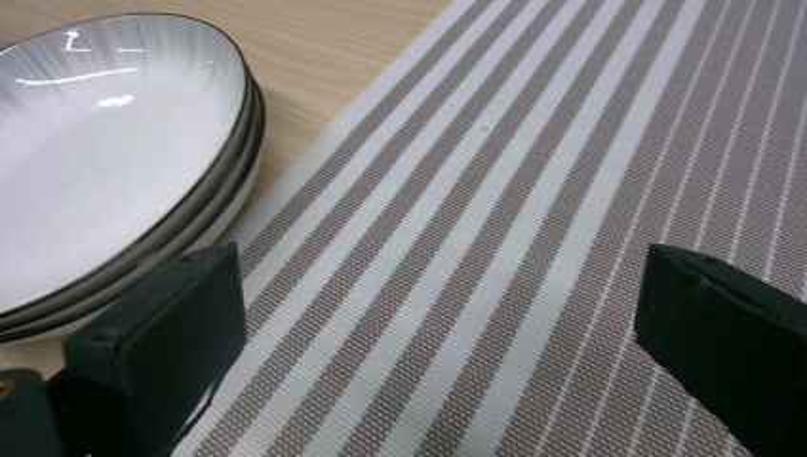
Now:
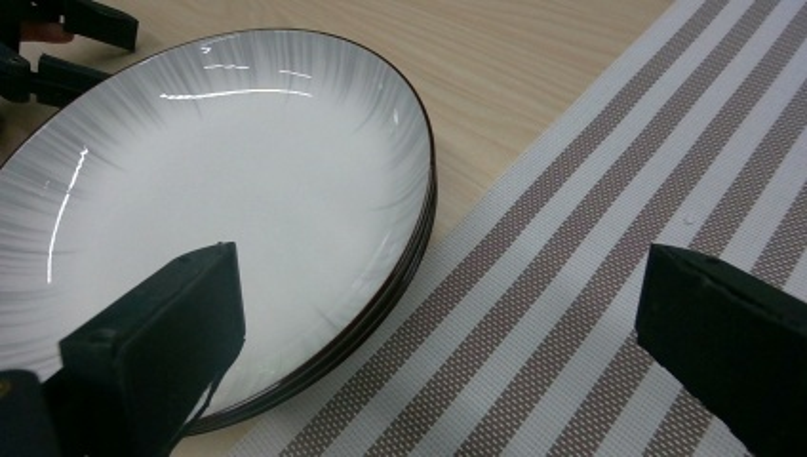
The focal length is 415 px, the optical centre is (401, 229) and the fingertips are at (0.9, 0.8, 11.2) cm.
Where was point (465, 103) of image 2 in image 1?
[309, 67]
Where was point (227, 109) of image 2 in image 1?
[88, 90]
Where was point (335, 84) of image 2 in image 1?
[183, 59]
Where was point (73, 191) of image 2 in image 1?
out of view
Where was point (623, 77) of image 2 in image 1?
[439, 31]
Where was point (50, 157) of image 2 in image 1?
out of view
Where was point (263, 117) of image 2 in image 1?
[124, 94]
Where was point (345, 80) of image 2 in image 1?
[189, 54]
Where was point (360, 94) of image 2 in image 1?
[202, 64]
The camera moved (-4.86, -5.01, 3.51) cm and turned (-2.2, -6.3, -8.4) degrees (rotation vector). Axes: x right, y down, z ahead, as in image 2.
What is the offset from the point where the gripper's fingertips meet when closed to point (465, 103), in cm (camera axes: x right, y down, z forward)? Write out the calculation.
In image 1: (309, 67)
Lens distortion: small
Corrected for the turn = (309, 67) rotated by (2.2, 6.3, 8.4) degrees = (380, 43)
Parallax in x = 380 - 465 = -85 px
Pixels from centre = 380 - 401 = -21 px
Depth = (focal length * move right - pixels from centre * move ahead) / parallax = (415 * (-4.86) - (-21) * 3.51) / (-85) = (-2016.9 - (-73.71)) / (-85) = -1943.19 / (-85) = 22.9 cm
Right of the camera = (x - centre x) * depth / focal length = (465 - 401) * 22.9 / 415 = 3.5 cm
Down from the camera = (y - centre y) * depth / focal length = (103 - 229) * 22.9 / 415 = -7.0 cm
Offset = (right, down, depth) - fingertips = (3.5, -7.0, 22.9) - (0.9, 0.8, 11.2) = (2.6, -7.8, 11.7) cm
Would closing now pinch that exact spot? no
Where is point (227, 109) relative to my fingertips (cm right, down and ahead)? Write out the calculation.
In image 1: (88, 90)
Lens distortion: small
Corrected for the turn = (88, 90) rotated by (2.2, 6.3, 8.4) degrees = (173, 44)
Parallax in y = 44 - 109 = -65 px
Pixels from centre = 44 - 229 = -185 px
Depth = (focal length * move down - pixels from centre * move ahead) / parallax = (415 * (-5.01) - (-185) * 3.51) / (-65) = (-2079.15 - (-649.35)) / (-65) = -1429.8 / (-65) = 22.0 cm
Right of the camera = (x - centre x) * depth / focal length = (227 - 401) * 22.0 / 415 = -9.2 cm
Down from the camera = (y - centre y) * depth / focal length = (109 - 229) * 22.0 / 415 = -6.4 cm
Offset = (right, down, depth) - fingertips = (-9.2, -6.4, 22.0) - (0.9, 0.8, 11.2) = (-10.1, -7.2, 10.8) cm
Would closing now pinch that exact spot? no
